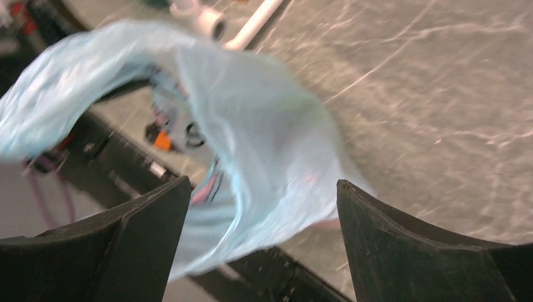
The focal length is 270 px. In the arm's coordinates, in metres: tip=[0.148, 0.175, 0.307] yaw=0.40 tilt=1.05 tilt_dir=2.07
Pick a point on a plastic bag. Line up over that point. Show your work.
Plastic bag: pixel (228, 94)
Going straight down, the gripper lands at: (288, 189)
Error right in the picture ≈ -0.046 m
Error up in the picture ≈ 0.082 m
Picture right, in the arm's axes = (cos(yaw), sin(yaw)) = (cos(0.40), sin(0.40)) = (0.921, 0.389)
Picture up, in the arm's axes = (-sin(yaw), cos(yaw)) = (-0.389, 0.921)
Move = error right × picture right + error up × picture up = -0.046 × (0.921, 0.389) + 0.082 × (-0.389, 0.921) = (-0.074, 0.058) m
Goal = tip + move = (0.148, 0.175) + (-0.074, 0.058) = (0.074, 0.233) m
Distance to move = √((-0.074)² + 0.058²) = 0.094 m
Lined up to begin with (within 0.02 m)? 0.094 ≥ 0.02, so no
